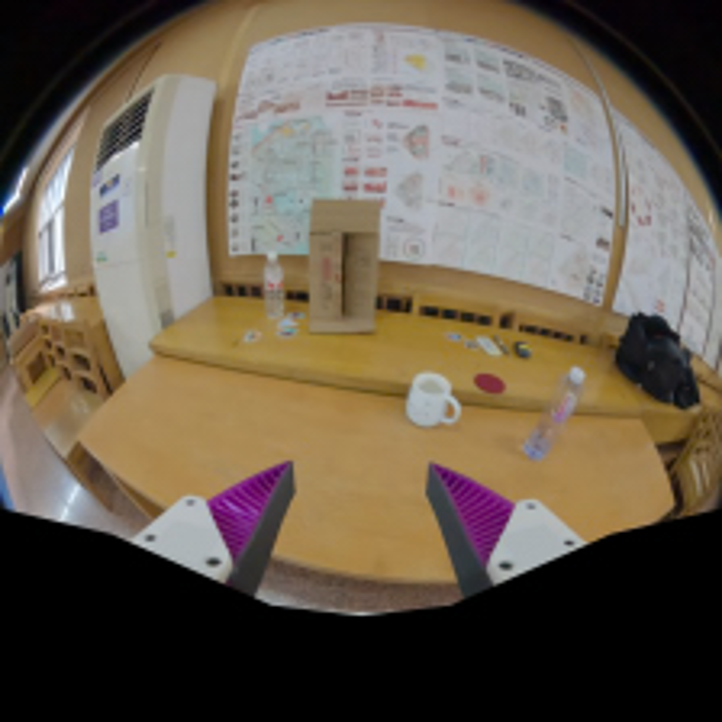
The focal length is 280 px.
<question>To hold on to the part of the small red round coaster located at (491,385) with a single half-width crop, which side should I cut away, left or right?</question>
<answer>Left.</answer>
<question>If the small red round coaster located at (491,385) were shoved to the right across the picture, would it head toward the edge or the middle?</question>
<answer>The edge.</answer>
